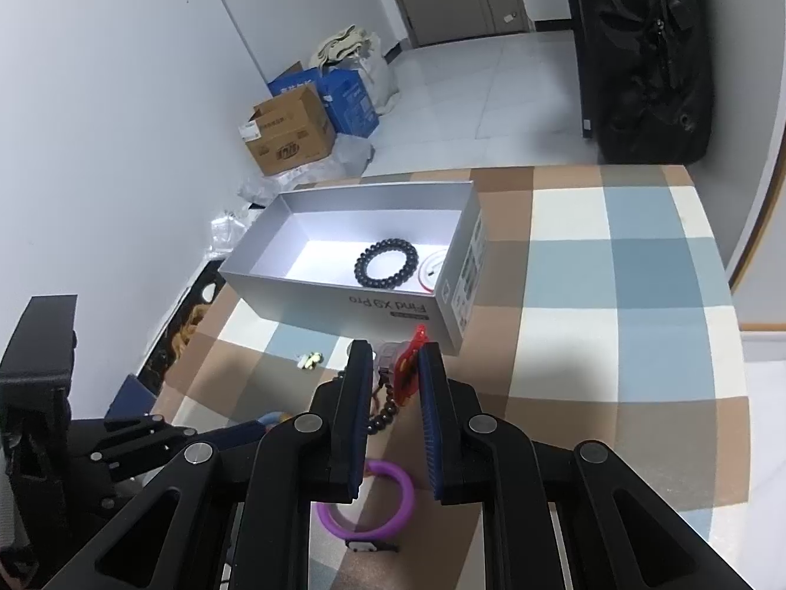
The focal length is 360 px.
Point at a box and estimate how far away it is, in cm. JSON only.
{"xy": [290, 267], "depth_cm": 33.0}
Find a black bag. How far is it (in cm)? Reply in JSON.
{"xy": [650, 89], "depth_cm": 32.0}
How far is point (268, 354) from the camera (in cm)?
26.7
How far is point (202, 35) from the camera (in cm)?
93.5
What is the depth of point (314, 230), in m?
0.336
